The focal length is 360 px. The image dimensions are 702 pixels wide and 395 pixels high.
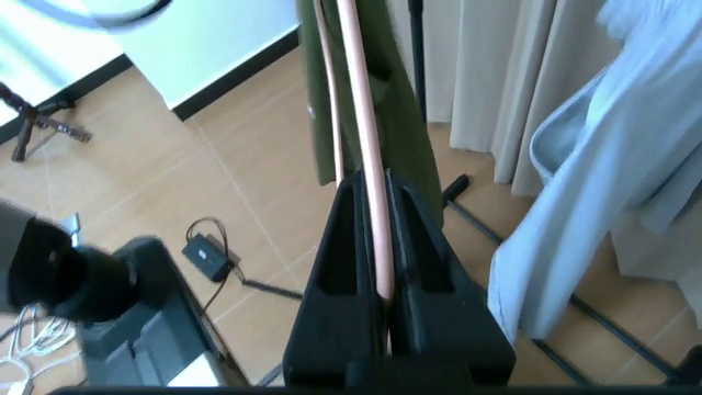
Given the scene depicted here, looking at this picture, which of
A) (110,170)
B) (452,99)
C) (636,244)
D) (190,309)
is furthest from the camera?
(110,170)

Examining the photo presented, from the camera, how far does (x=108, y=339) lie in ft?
1.41

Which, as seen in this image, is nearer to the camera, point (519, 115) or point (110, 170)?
point (519, 115)

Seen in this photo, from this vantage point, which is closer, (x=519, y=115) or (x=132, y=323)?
(x=132, y=323)

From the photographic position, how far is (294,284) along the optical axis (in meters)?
1.21

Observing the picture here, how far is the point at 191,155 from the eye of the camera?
1.65 m

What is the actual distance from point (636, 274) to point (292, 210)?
3.451ft

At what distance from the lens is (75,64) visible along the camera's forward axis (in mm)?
2032

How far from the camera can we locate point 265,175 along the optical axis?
1.47 metres

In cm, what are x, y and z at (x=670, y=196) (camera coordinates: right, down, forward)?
(55.7, 0.0, 60.4)

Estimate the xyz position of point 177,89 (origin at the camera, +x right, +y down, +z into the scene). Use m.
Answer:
(-0.799, -0.510, 1.699)

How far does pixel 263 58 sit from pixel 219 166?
0.62 meters

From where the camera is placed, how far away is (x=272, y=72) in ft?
5.79

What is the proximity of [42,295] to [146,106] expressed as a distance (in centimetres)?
184.6

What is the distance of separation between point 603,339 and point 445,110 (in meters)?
0.80

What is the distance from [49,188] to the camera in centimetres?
182.2

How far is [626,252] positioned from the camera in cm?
86.1

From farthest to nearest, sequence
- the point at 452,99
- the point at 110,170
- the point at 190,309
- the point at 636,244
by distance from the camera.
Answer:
1. the point at 110,170
2. the point at 452,99
3. the point at 636,244
4. the point at 190,309

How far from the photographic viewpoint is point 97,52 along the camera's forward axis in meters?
2.05

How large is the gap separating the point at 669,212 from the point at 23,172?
8.832ft

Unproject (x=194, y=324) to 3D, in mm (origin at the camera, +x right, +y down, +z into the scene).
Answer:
(-177, 150, 420)

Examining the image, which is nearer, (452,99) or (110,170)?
(452,99)

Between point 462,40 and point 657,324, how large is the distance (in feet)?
2.69
